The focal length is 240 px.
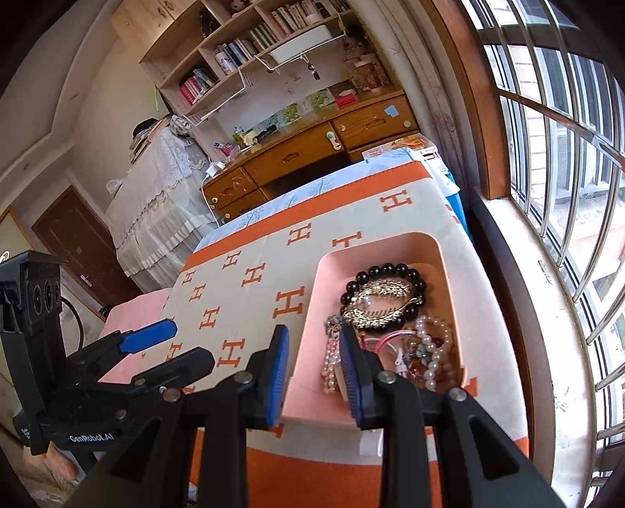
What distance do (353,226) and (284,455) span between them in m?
0.316

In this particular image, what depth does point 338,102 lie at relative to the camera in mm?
905

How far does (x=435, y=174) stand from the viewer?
1.652 feet

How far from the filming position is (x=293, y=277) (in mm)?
348

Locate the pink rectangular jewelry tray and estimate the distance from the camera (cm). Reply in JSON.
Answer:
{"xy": [313, 297], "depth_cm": 23.2}

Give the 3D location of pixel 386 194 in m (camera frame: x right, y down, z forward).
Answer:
(0.120, -0.124, 0.371)

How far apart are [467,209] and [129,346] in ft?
4.217

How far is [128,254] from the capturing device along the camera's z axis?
174.1 cm

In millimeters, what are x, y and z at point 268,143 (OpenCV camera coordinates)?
(-215, -600, 1020)

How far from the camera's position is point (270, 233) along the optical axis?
19.00 inches

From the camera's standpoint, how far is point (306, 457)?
0.166m

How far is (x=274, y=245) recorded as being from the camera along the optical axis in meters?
0.439

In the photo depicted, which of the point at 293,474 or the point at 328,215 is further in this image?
the point at 328,215

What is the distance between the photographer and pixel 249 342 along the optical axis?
0.302m

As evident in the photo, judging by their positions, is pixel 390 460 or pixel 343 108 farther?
pixel 343 108

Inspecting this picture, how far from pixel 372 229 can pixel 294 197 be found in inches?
11.14

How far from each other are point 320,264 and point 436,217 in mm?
167

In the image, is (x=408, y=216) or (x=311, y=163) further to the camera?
(x=311, y=163)
